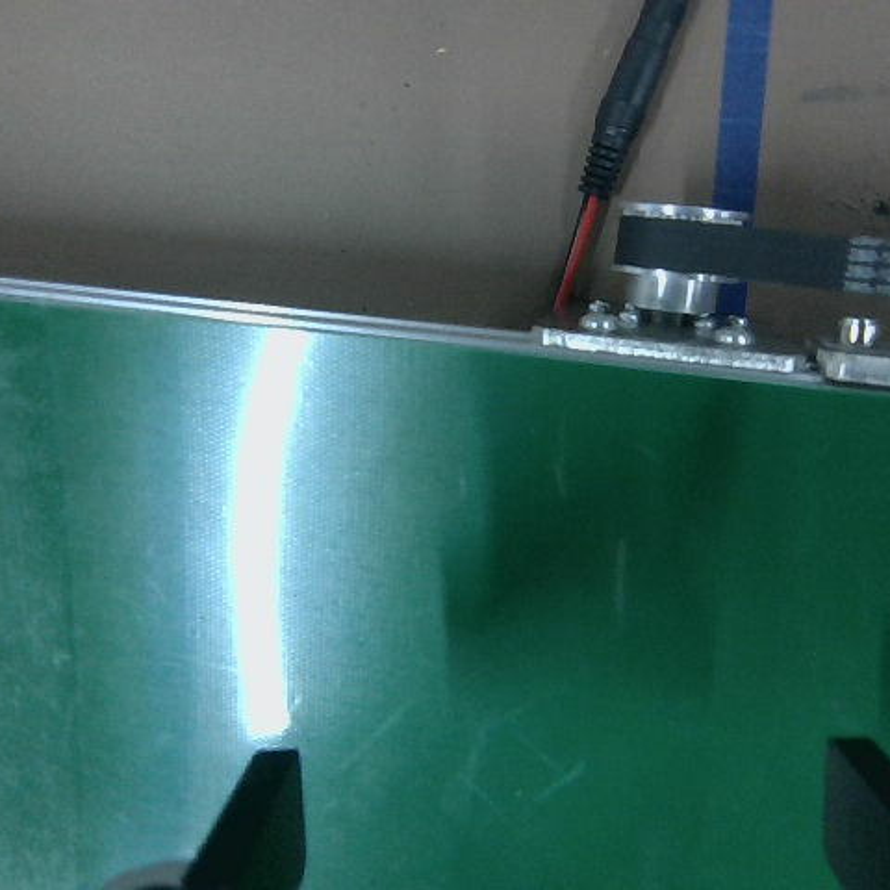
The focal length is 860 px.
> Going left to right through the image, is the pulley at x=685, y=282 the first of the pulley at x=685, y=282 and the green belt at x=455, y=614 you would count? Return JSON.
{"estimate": "no"}
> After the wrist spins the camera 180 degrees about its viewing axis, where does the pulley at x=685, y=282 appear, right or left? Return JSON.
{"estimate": "left"}
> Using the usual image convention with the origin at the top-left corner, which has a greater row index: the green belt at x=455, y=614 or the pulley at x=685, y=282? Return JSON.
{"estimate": "the green belt"}
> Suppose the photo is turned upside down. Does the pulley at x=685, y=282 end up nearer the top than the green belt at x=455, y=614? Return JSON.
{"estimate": "no"}
